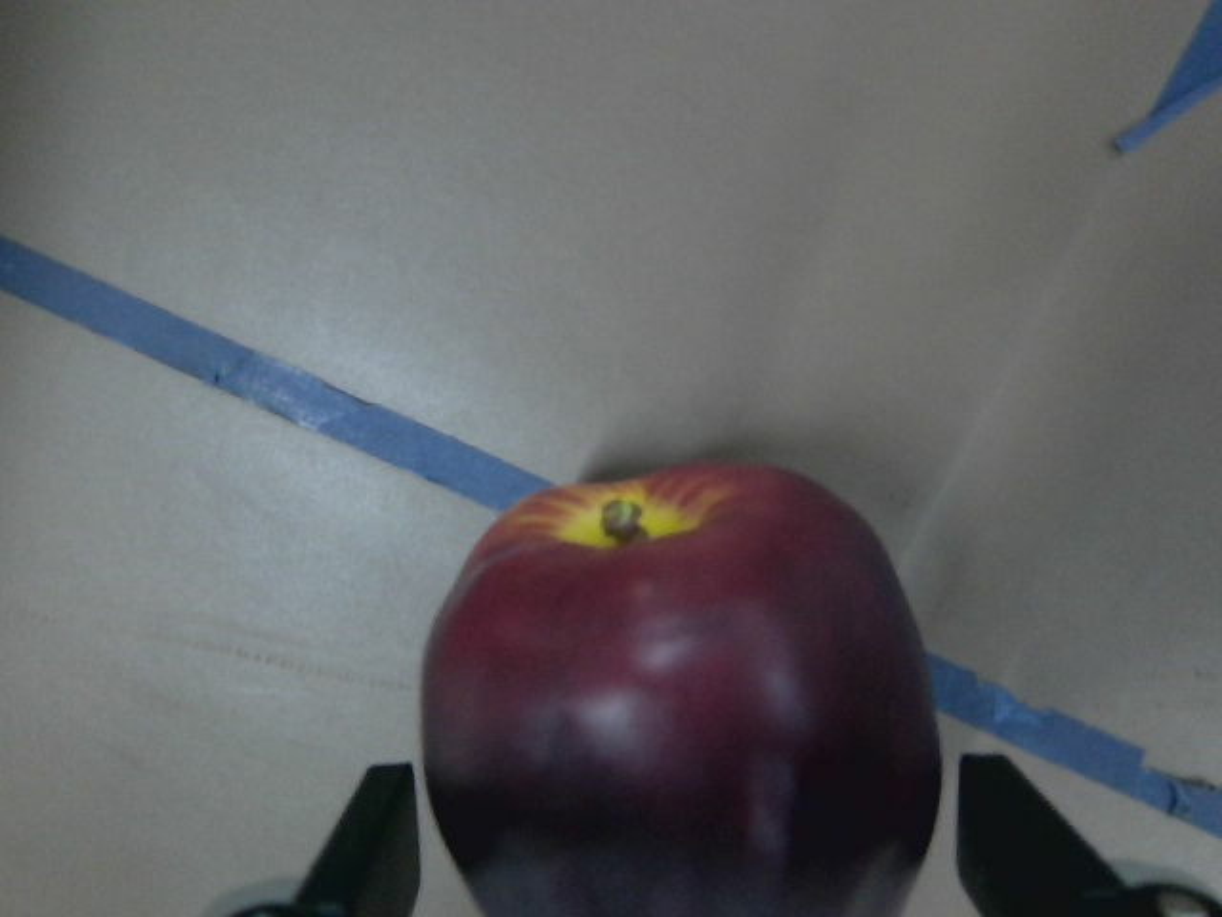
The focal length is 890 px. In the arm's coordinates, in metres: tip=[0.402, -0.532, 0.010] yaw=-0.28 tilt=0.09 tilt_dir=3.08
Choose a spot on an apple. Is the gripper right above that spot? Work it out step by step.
Apple: at (676, 711)
Going straight down, the gripper lands at: (680, 778)
Offset right in the picture ≈ 0.001 m
Offset up in the picture ≈ 0.030 m
Picture right, in the arm's axes = (cos(yaw), sin(yaw)) = (cos(-0.28), sin(-0.28)) = (0.961, -0.276)
Picture up, in the arm's axes = (-sin(yaw), cos(yaw)) = (0.276, 0.961)
Move = offset right * picture right + offset up * picture up = 0.001 * (0.961, -0.276) + 0.030 * (0.276, 0.961) = (0.009, 0.029) m
Goal = tip + move = (0.402, -0.532) + (0.009, 0.029) = (0.411, -0.503) m
Length of the move = sqrt(0.009^2 + 0.029^2) = 0.030 m
Lined up (within 0.02 m)? 0.030 >= 0.02, so no
